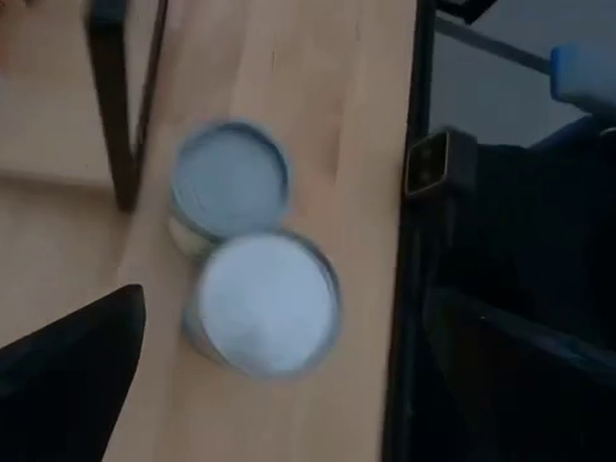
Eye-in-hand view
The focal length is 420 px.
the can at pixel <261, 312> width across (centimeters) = 7.1
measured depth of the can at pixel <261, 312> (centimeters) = 18.9
